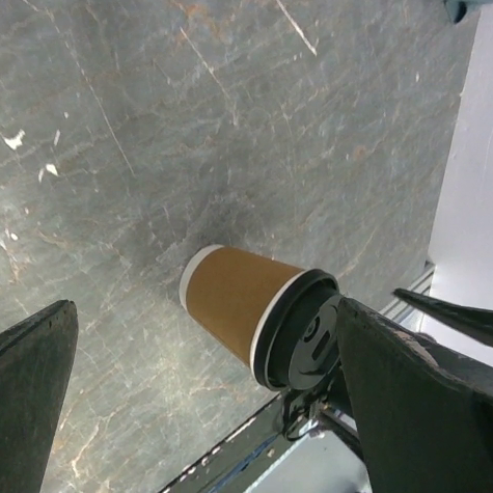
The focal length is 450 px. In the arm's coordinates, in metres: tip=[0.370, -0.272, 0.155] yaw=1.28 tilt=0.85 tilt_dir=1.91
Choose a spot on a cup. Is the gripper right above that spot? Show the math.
Cup: at (263, 301)
Where the gripper would land: (29, 206)
Gap right in the image ~ 0.107 m
Gap up in the image ~ -0.068 m
Image right, in the arm's axes = (cos(yaw), sin(yaw)) = (cos(1.28), sin(1.28)) = (0.287, 0.958)
Image up, in the arm's axes = (-sin(yaw), cos(yaw)) = (-0.958, 0.287)
Move = gap right * image right + gap up * image up = 0.107 * (0.287, 0.958) + (-0.068) * (-0.958, 0.287) = (0.096, 0.083) m
Target = tip + move = (0.370, -0.272) + (0.096, 0.083) = (0.466, -0.189) m
Distance to move = sqrt(0.096**2 + 0.083**2) = 0.127 m
Lined up (within 0.02 m)? 0.127 >= 0.02, so no
